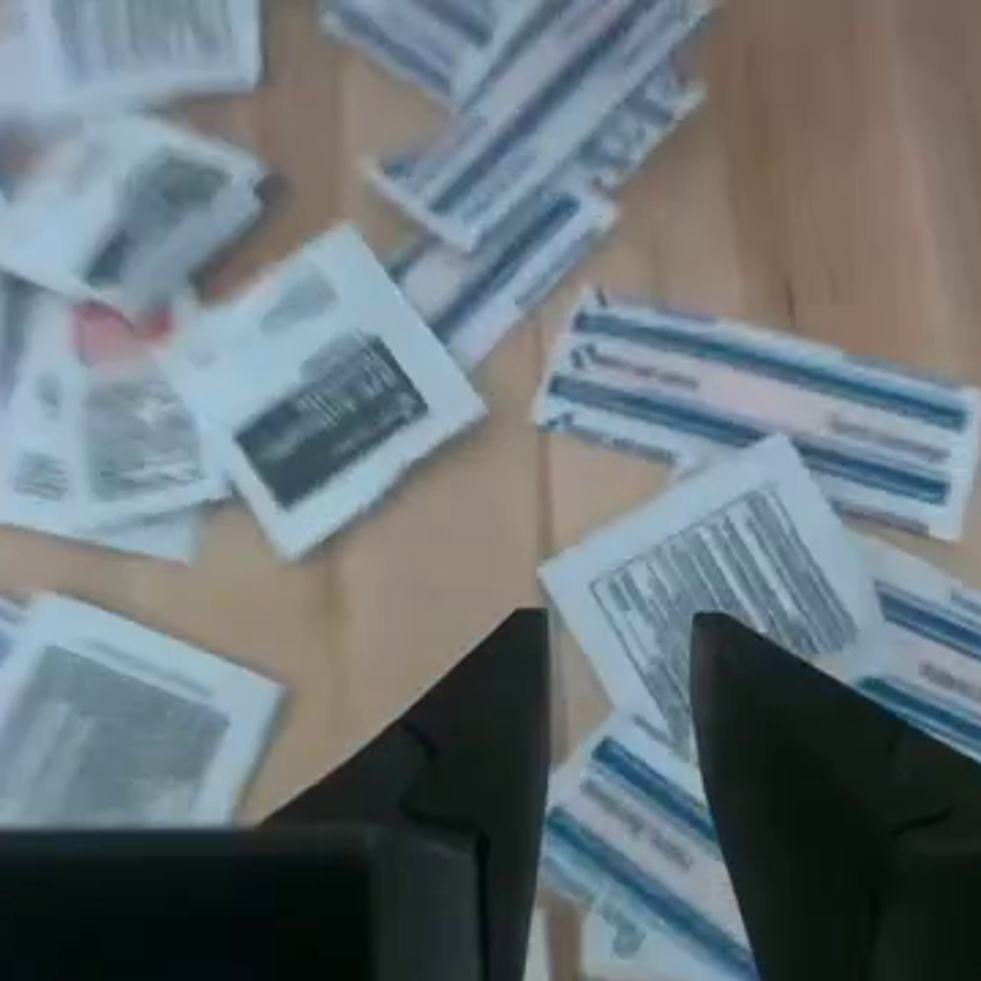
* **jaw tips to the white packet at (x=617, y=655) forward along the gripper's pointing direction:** 6.0 centimetres
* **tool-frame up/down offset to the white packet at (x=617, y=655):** 3.8 centimetres down
